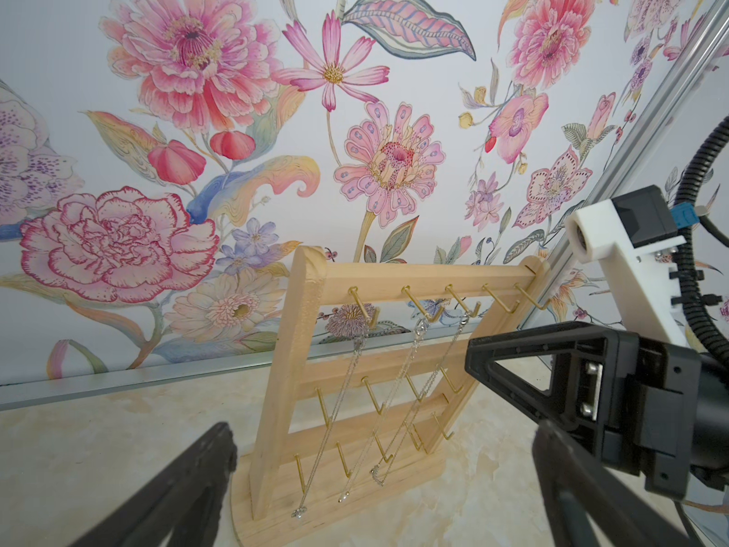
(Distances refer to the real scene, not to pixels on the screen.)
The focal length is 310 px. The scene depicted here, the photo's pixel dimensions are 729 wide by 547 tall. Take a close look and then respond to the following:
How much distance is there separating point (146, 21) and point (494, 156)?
1.342 feet

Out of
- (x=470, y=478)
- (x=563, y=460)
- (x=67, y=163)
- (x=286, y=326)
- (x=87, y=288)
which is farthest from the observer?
(x=470, y=478)

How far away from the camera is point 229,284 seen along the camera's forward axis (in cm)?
38.9

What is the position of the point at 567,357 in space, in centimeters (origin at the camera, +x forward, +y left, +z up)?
(16.9, -11.7, -4.5)

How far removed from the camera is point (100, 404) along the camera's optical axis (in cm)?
35.2

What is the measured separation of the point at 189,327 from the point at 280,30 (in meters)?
0.329

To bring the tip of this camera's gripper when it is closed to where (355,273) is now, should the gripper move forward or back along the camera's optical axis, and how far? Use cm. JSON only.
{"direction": "forward", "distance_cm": 8.9}

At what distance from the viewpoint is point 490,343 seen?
19.1 cm

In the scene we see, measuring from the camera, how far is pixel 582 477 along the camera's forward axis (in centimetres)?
7.1

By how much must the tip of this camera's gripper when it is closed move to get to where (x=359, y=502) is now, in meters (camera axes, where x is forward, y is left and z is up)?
(0.236, 0.011, -0.179)

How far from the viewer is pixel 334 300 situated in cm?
18.7

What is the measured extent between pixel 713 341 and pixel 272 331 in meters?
0.448

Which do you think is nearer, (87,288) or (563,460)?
(563,460)

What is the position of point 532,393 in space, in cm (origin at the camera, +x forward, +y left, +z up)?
(17.9, -10.1, -6.8)

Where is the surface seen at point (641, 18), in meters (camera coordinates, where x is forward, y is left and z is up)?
(0.405, -0.400, 0.344)

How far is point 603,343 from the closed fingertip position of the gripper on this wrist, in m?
0.130

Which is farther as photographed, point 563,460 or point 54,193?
point 54,193

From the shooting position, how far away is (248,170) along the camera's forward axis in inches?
12.61

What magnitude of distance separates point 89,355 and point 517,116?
0.613m

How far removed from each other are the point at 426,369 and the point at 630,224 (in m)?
0.185

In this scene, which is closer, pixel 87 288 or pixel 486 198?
pixel 87 288

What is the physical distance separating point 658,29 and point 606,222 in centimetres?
51.4

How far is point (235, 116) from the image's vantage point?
11.43 inches

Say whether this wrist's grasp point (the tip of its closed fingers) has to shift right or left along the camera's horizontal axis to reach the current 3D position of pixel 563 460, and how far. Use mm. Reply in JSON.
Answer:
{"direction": "right", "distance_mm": 46}

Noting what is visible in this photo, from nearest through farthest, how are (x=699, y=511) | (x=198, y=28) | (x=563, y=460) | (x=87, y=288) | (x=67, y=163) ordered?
(x=563, y=460) → (x=198, y=28) → (x=67, y=163) → (x=87, y=288) → (x=699, y=511)

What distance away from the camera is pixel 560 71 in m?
0.403

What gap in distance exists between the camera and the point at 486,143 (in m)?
0.420
